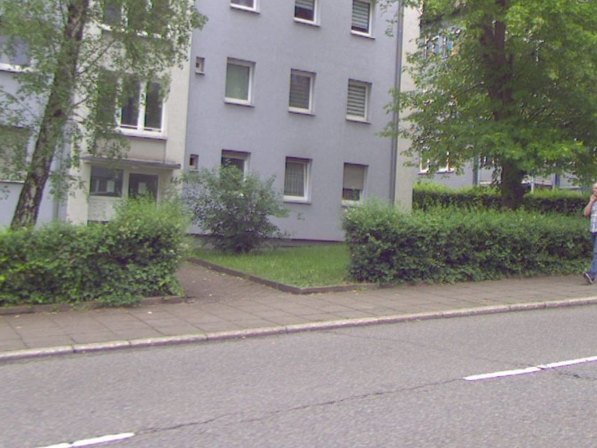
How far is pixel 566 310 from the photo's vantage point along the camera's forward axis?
1045 cm

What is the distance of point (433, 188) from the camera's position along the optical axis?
90.3 feet

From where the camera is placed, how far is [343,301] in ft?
35.3

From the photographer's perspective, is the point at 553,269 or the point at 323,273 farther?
the point at 553,269

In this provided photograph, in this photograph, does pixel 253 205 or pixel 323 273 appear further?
pixel 253 205

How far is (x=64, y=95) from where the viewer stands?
10.3 m

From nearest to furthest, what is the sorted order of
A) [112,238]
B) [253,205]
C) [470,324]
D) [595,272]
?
[470,324], [112,238], [595,272], [253,205]

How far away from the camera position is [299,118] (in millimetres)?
22407

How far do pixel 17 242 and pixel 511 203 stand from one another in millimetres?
12000

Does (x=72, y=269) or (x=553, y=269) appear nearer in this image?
(x=72, y=269)

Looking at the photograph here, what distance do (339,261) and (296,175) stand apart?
971 centimetres

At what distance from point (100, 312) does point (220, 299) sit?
1901 millimetres

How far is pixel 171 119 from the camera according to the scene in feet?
66.0

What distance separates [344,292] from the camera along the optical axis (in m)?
11.6

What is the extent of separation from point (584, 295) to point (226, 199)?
29.1ft

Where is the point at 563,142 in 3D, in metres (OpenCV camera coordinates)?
(5.43, -1.62, 14.60)

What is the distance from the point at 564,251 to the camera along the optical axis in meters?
15.3

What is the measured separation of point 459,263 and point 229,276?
4.37 m

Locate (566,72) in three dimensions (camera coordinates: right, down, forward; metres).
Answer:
(6.29, -3.43, 16.60)

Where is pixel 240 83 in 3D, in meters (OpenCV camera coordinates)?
(-1.80, -4.20, 21.98)

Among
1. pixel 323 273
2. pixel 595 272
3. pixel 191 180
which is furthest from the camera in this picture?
pixel 191 180

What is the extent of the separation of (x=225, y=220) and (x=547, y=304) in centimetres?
878

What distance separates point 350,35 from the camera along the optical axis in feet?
76.4
